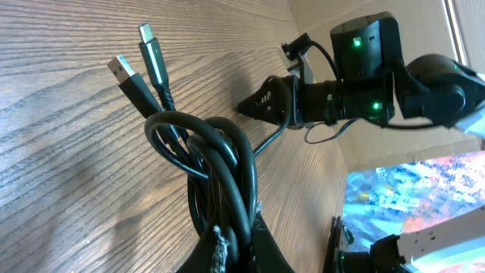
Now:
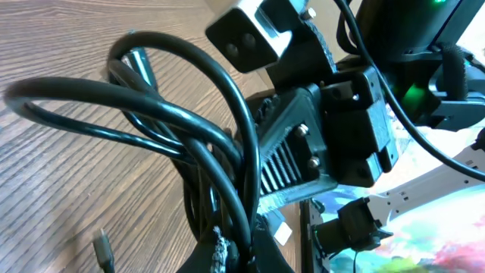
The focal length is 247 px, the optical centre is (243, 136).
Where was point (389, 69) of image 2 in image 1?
moved
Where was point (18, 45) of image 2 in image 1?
[169, 23]
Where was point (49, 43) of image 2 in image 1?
[186, 25]
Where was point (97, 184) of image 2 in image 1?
hidden
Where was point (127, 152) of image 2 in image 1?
hidden
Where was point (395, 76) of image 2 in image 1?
moved
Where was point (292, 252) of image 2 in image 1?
[316, 266]
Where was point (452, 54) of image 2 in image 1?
moved
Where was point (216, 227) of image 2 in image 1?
on the gripper
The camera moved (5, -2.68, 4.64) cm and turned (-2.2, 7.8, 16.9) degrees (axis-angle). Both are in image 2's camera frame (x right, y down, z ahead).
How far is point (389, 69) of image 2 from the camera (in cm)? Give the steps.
Match in image 1: it moved, so can't triangulate
Depth by eye ~ 18.5 cm
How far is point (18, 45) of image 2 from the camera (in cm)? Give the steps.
Match in image 1: (169, 23)
Lens distortion: small
Without the rotation = (169, 23) rotated by (2.2, -7.8, -16.9) degrees = (95, 38)
Disparity in x = 95 - 18 = 77 px
Pixels from centre = 95 - 243 = -148 px
Depth = (focal length * move right - pixels from centre * move ahead) / disparity = (247 * 5 - (-148) * 4.64) / 77 = (1235 - (-686.72)) / 77 = 1921.72 / 77 = 25.0 cm
